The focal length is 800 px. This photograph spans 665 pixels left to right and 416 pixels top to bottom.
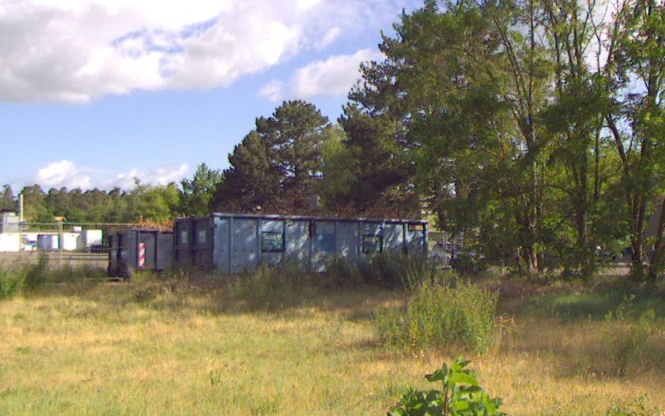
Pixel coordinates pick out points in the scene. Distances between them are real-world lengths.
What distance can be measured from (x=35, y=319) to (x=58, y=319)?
1.10ft

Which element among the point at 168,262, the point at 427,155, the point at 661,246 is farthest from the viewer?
the point at 427,155

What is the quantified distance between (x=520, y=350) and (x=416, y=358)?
139 cm

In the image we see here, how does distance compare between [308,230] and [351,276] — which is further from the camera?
[308,230]

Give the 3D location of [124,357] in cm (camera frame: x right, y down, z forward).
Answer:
(-239, 166, 918)

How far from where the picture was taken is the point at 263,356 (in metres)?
9.52

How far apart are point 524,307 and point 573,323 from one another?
1.84 m

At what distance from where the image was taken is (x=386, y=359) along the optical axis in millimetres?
9204

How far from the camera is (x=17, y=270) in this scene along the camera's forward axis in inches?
598

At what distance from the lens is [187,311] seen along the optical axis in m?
13.0

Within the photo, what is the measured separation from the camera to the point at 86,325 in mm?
12114

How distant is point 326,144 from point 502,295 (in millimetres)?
59636

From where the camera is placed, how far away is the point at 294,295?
15.6 meters

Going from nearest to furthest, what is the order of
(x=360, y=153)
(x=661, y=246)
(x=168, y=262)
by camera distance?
(x=661, y=246) < (x=168, y=262) < (x=360, y=153)

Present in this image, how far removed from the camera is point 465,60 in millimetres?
19169

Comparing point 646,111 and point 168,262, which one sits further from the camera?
point 168,262

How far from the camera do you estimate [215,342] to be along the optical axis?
10437mm

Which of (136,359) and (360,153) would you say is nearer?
(136,359)

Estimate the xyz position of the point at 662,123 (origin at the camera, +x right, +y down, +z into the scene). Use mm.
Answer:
(5733, -1412, 13779)

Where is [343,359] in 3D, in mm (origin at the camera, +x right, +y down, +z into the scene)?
(129, 1669, 9041)

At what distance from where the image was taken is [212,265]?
18850 millimetres

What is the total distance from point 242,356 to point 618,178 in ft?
33.5

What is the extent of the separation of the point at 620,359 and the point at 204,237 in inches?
476
